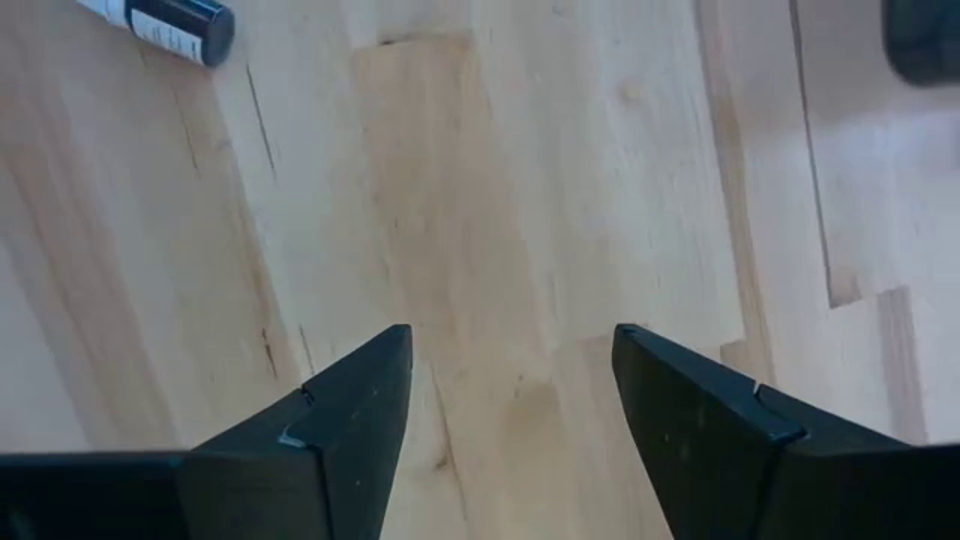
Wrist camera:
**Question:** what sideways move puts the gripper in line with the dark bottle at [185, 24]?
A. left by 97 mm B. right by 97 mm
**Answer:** A. left by 97 mm

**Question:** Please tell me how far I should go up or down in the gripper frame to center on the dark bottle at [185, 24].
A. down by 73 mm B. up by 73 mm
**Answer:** B. up by 73 mm

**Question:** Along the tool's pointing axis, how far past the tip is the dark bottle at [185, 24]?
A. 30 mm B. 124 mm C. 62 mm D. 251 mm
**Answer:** C. 62 mm

